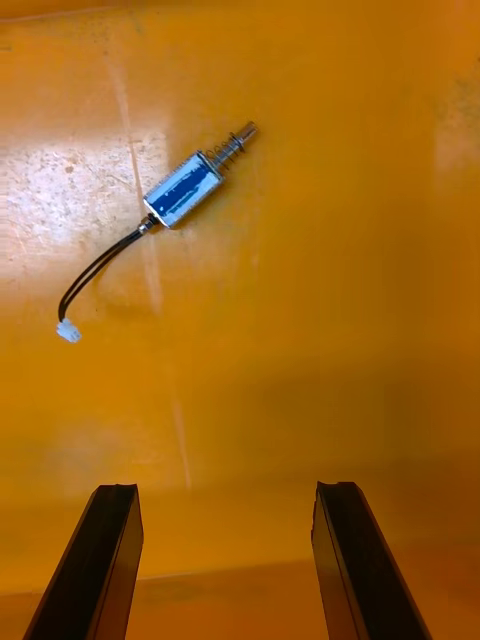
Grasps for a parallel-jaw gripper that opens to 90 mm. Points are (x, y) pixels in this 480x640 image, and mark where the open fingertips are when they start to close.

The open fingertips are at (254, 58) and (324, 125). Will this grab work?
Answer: No

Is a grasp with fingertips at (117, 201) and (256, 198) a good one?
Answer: Yes

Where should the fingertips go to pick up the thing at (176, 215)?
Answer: [[170, 140], [232, 211]]

